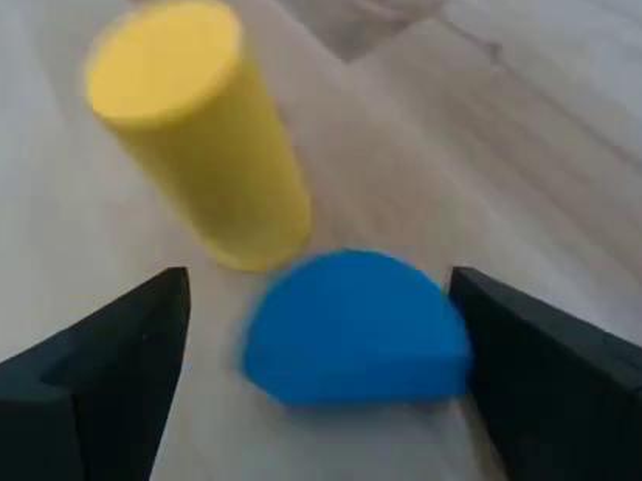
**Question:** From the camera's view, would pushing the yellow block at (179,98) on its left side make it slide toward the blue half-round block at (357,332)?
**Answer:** yes

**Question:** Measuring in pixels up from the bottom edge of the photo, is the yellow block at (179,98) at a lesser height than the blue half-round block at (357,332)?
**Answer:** no

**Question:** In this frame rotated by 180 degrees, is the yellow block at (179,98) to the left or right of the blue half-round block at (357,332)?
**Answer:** right

